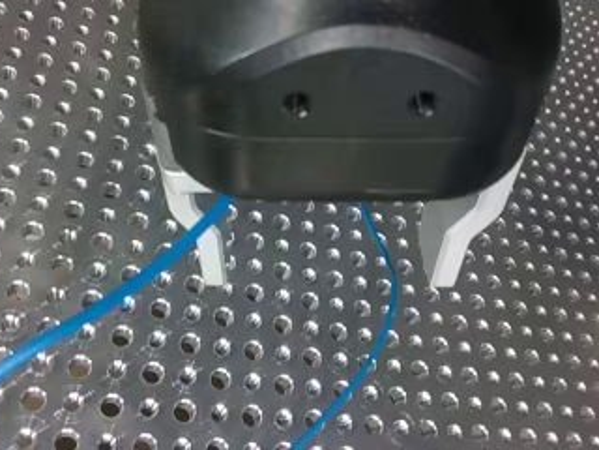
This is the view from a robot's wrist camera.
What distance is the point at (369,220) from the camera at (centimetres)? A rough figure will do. 31 centimetres
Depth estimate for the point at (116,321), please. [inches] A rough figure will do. 9 inches
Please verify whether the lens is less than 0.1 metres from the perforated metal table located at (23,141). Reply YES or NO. NO
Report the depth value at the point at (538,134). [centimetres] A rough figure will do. 42 centimetres
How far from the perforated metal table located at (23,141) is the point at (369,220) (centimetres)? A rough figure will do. 18 centimetres
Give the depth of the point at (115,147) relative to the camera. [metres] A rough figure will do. 0.28 metres
